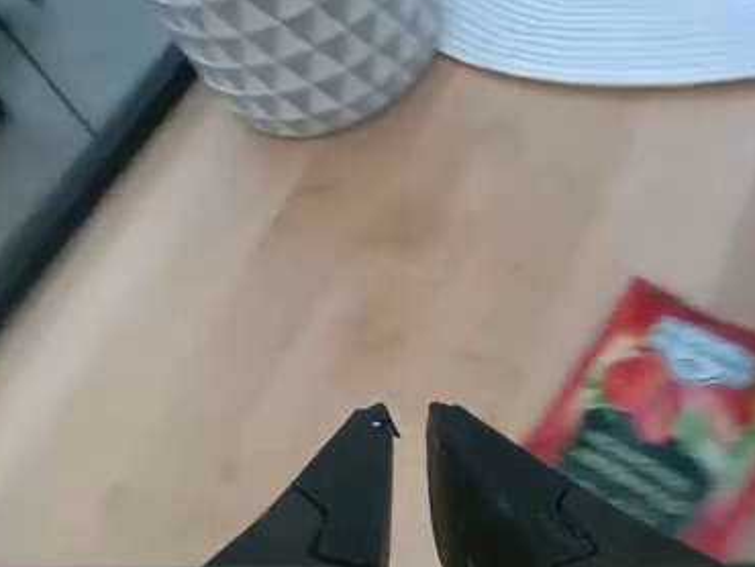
Sideways distance, fingertips to the red strawberry tea packet? (in centimeters) Tell me briefly. About 9.6 cm right.
If I want the jaws centered on the red strawberry tea packet vertically in the wrist view, how far up or down do I go? (in centimeters) Tell me briefly. Approximately 5.1 cm down.
how far ahead of the gripper tips is the red strawberry tea packet along its axis
(in centimeters) Tell me briefly. About 8.9 cm, forward only.
